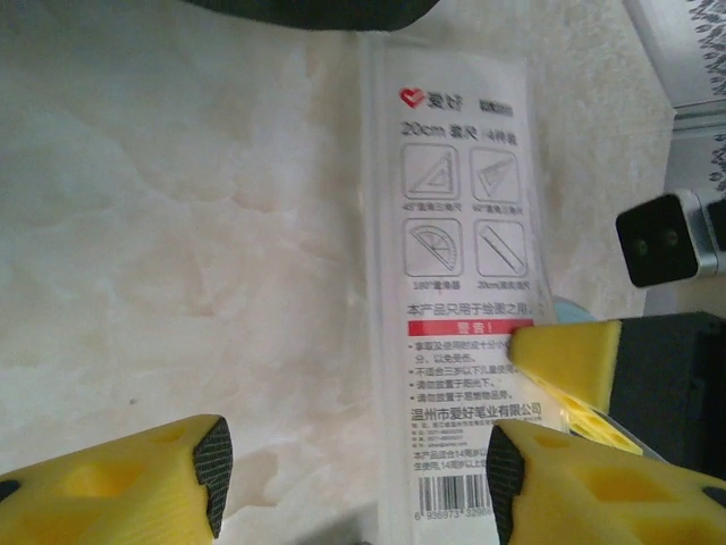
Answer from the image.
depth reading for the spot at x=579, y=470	7 cm
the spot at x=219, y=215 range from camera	17 cm
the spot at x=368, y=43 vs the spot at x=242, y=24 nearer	the spot at x=242, y=24
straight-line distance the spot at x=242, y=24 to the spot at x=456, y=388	16 cm
